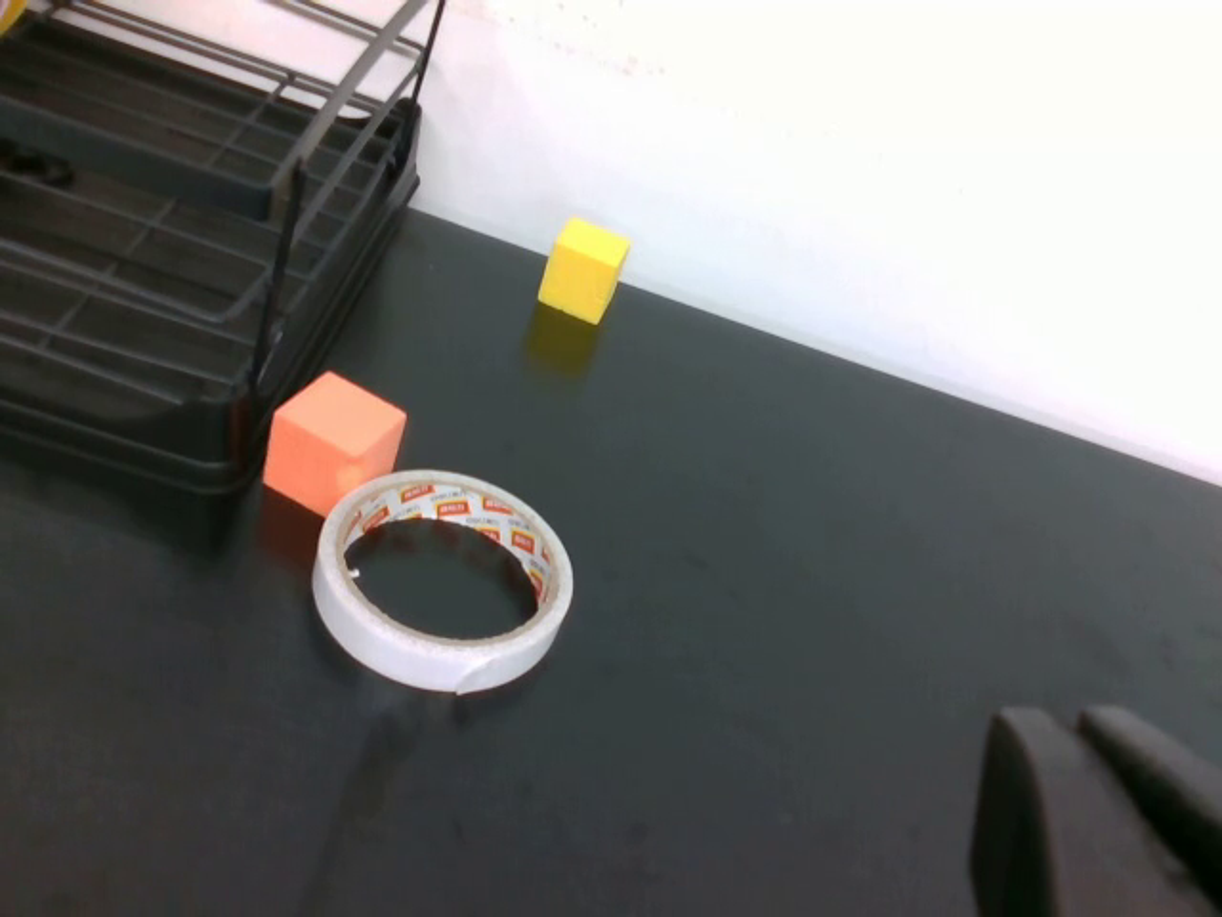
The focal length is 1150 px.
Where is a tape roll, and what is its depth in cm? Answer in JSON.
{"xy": [422, 660], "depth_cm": 39.9}
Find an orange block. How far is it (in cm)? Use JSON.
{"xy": [337, 434], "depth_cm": 43.6}
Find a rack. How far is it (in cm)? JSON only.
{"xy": [197, 243], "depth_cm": 54.4}
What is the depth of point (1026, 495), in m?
0.63
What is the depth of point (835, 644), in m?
0.49
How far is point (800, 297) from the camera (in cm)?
68.5
